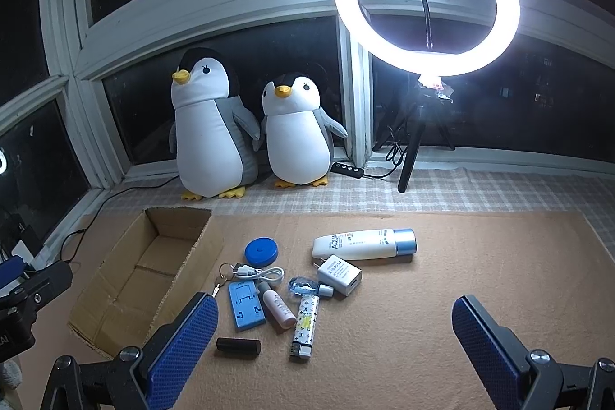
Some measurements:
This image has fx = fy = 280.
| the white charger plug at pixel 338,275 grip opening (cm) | 3.7 |
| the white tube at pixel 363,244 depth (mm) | 375 |
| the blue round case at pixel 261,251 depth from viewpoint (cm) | 39.5 |
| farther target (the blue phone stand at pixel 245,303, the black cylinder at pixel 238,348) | blue phone stand |
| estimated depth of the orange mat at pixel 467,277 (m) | 0.346 |
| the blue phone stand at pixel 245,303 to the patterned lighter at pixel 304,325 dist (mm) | 87 |
